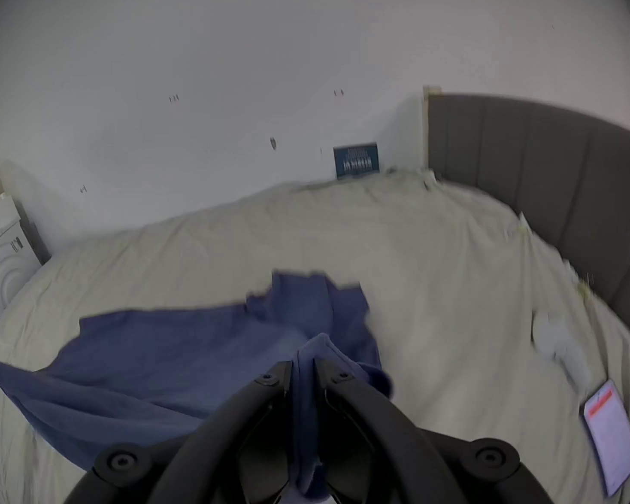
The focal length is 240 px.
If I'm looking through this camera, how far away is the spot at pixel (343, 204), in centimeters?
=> About 65.8 cm
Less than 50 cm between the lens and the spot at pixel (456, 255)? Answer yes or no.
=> Yes
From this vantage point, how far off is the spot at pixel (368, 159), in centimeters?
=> About 92.1 cm
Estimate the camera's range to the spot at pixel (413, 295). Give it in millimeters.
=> About 341 mm
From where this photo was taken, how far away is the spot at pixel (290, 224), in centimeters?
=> About 60.3 cm
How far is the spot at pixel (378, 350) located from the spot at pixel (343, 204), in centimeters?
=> About 45.6 cm
